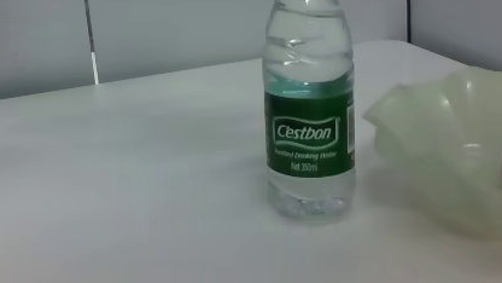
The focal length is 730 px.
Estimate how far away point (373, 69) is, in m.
0.816
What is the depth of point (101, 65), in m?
0.870
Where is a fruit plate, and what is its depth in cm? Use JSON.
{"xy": [445, 130], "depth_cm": 55.7}
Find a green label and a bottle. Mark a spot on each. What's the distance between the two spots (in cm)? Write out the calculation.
Green label: at (309, 130), depth ≈ 45.8 cm
Bottle: at (309, 51), depth ≈ 45.1 cm
Gap across the image ≈ 4.9 cm
Depth gap = 45.8 - 45.1 = 0.7 cm
Straight-line distance = sqrt(gap across the image^2 + depth gap^2) = sqrt(4.9^2 + 0.7^2) = 4.9 cm
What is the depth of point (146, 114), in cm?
73.7
